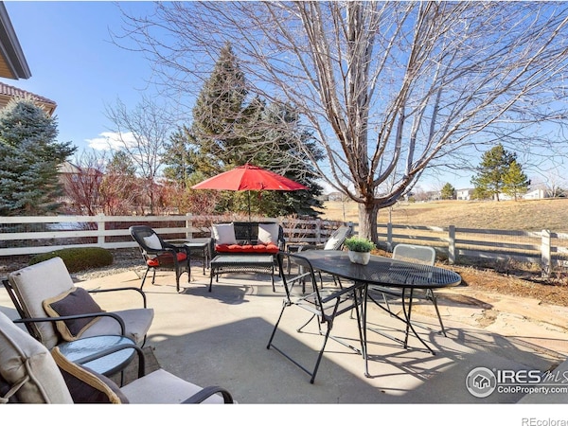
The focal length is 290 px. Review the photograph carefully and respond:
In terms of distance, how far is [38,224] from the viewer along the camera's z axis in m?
6.87

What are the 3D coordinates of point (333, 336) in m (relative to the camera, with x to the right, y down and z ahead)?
(0.48, 1.21, 2.87)

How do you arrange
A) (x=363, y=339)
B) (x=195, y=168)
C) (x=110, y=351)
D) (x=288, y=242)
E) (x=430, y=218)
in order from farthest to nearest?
(x=430, y=218) → (x=195, y=168) → (x=288, y=242) → (x=363, y=339) → (x=110, y=351)

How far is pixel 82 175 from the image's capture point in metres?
8.02

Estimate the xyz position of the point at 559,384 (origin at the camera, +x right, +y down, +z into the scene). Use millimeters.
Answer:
(1843, 1149, 1986)

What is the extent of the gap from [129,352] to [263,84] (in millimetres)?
3714

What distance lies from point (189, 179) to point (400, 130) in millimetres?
8186

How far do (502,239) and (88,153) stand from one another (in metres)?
15.2

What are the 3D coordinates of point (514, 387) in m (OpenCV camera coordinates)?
(1.69, 1.28, 2.18)

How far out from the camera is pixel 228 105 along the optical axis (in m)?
4.86

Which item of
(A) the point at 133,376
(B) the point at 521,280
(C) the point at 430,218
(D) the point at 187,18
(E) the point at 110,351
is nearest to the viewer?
(E) the point at 110,351

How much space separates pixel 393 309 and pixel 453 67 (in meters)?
3.41

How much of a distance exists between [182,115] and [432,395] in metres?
4.83

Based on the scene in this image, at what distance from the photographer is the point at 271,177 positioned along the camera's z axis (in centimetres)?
556

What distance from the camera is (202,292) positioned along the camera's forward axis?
4.20 metres

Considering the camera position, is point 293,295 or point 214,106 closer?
point 293,295

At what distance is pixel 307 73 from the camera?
4143mm

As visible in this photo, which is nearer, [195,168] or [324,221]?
[324,221]

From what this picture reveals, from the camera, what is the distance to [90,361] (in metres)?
1.48

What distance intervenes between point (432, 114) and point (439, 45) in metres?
1.24

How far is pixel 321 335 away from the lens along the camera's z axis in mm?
2886

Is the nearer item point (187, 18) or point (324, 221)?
point (187, 18)

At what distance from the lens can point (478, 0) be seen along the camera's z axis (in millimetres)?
3400
